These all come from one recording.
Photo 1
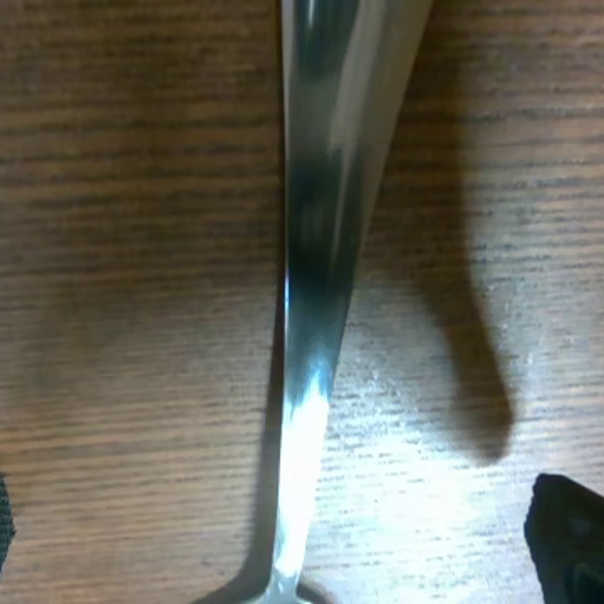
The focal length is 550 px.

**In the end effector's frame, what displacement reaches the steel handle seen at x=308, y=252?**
Move the gripper 0.7 centimetres to the right, 4.5 centimetres up and 0.2 centimetres forward.

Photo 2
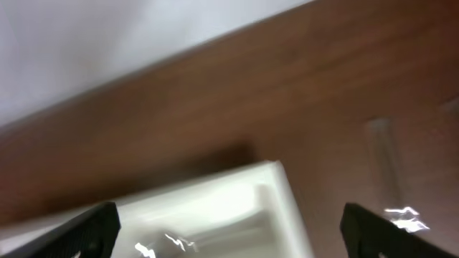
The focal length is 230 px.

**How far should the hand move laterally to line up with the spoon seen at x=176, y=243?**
Looks like 7.6 centimetres to the left.

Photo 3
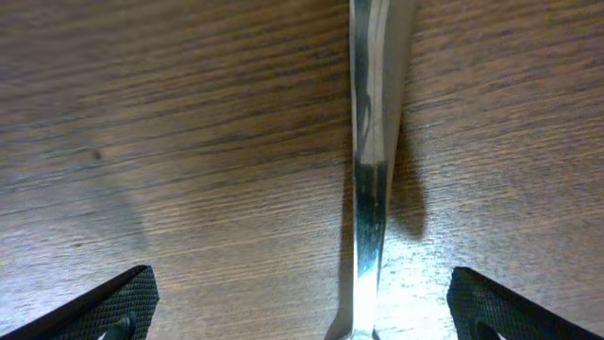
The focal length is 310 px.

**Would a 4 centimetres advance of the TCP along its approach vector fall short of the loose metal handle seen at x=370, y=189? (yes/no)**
no

